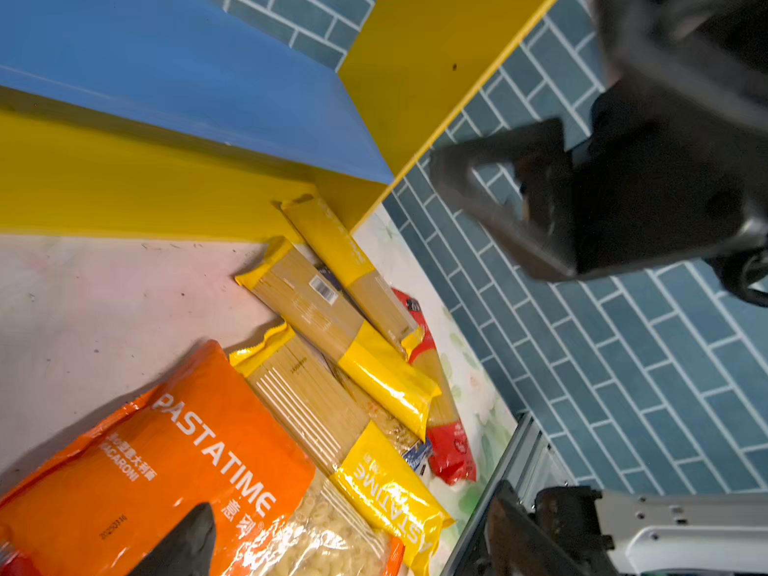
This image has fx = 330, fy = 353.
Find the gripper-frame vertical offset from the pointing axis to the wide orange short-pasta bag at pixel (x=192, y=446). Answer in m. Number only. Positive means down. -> 0.108
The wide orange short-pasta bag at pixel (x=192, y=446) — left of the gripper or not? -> yes
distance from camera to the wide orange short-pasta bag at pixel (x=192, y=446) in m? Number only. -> 0.258
